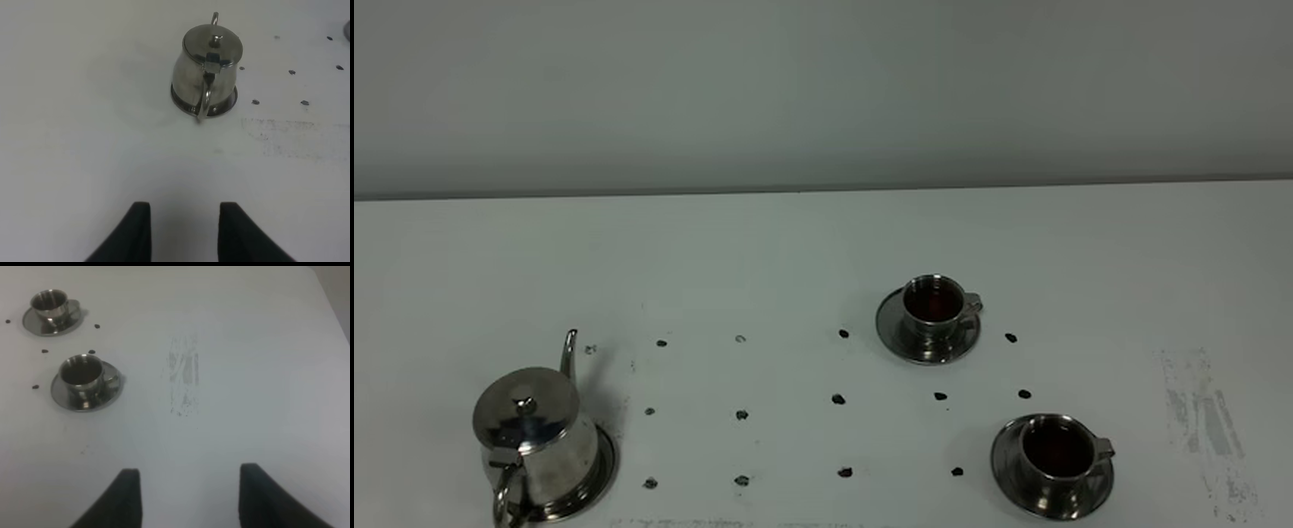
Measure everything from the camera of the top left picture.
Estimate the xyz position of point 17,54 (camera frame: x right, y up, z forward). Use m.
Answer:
(-0.184, 0.087, 0.395)

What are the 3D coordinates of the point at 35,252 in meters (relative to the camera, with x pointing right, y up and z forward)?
(-0.107, -0.095, 0.259)

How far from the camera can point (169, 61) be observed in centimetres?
40.6

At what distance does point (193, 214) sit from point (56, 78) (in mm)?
217

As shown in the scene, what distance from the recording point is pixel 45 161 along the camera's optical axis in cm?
31.4

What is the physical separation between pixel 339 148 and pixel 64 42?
13.29 inches

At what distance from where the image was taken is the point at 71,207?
0.29m

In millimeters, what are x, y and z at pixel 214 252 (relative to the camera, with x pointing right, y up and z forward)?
(33, -100, 270)

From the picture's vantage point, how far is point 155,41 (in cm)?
42.7

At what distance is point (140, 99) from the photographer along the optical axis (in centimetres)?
36.9

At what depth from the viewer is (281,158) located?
0.33 metres

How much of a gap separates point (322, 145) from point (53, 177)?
10.46 inches

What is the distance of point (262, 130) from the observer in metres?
0.35

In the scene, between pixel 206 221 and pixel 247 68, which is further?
pixel 247 68

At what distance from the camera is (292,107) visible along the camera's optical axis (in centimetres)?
37.5

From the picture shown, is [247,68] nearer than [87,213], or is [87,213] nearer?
[87,213]

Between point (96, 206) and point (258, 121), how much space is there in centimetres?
18.9

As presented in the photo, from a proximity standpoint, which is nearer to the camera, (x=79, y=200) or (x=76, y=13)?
(x=79, y=200)

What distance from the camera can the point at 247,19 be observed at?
47.8cm

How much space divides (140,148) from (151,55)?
0.14 meters

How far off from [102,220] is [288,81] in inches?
10.51
